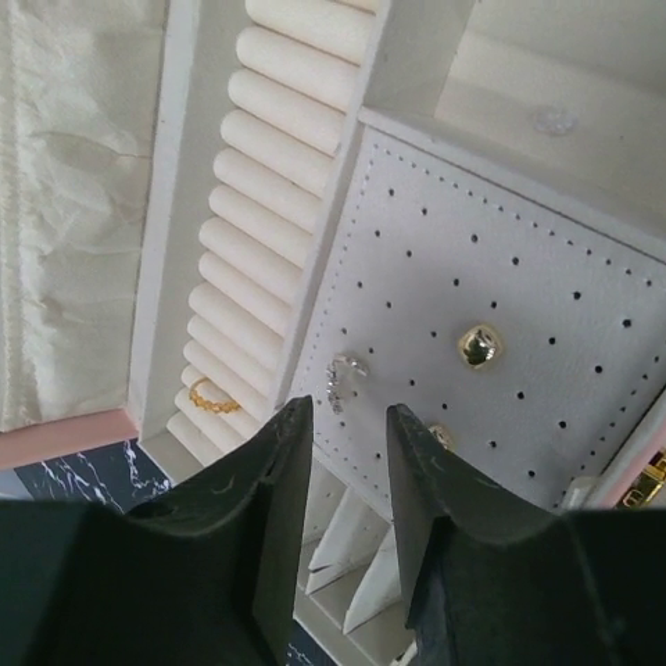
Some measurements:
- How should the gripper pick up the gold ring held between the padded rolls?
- Grip the exposed part of the band gently and pull it straight out of the slot.
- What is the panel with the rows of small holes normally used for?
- It is used for holding stud earrings by pushing their posts through the holes.
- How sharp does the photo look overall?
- Slightly soft and grainy
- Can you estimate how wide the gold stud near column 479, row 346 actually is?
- About 11 millimetres
